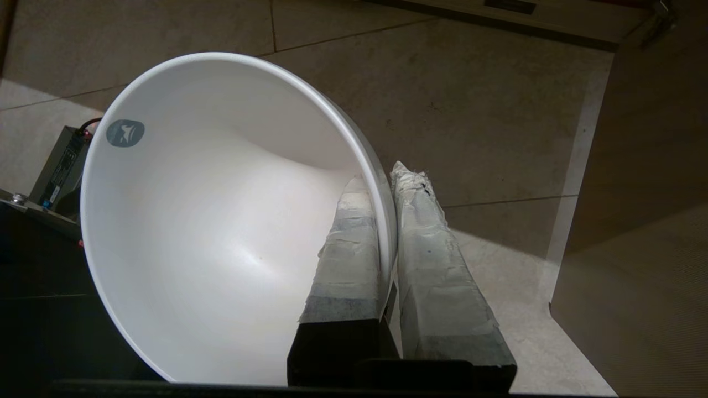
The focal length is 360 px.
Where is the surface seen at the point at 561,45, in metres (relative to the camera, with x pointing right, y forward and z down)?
(0.342, 0.585, -0.256)

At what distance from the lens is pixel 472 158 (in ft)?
2.042

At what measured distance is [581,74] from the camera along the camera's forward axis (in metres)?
0.579

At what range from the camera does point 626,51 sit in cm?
48.3

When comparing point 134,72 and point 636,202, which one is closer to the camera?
point 636,202

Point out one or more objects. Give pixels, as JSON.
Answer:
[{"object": "dish", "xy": [220, 220]}]

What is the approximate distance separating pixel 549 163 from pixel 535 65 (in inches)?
6.57

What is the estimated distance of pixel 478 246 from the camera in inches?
24.51

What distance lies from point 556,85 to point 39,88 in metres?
1.148

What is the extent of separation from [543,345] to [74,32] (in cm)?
120.4

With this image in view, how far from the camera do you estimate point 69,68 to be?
843mm

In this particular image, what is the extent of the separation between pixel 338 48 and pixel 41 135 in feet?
2.535

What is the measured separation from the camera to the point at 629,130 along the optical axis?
427 mm

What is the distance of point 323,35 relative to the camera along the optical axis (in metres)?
0.687

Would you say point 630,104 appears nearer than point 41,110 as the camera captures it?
Yes

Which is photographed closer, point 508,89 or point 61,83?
point 508,89

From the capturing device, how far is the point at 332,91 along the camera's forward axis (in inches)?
26.86

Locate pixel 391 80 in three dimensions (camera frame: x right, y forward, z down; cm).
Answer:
(6.7, 65.6, -21.9)
